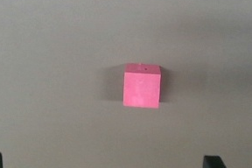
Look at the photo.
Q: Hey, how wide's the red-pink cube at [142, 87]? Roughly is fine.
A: Roughly 6 cm.
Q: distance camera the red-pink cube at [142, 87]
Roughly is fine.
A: It's roughly 56 cm from the lens.
